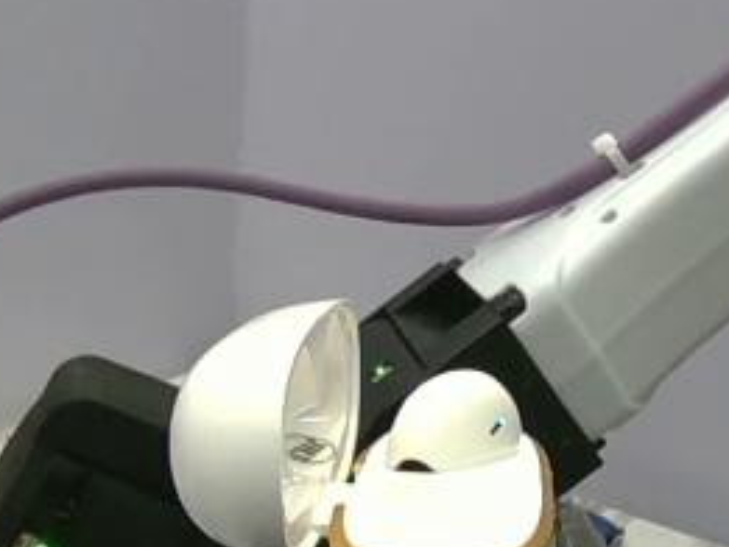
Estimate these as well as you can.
(1) please estimate depth for the spot at pixel (579, 180)
Round it.
Solution: 13 in
(2) Which is farther away in this picture, the spot at pixel (275, 213) or the spot at pixel (9, 308)?
Solution: the spot at pixel (275, 213)
(3) Has the spot at pixel (149, 540) got more than 20 in of space between it and the camera? Write 1 for yes and 0 for no.
Solution: 0
(4) I want to know how far the spot at pixel (509, 297) is from the camera. Round it.
Solution: 12 in
(5) Find the depth of the spot at pixel (696, 503). Round it.
Solution: 33 in
(6) Depth to the spot at pixel (219, 37), please. Round it.
Solution: 40 in
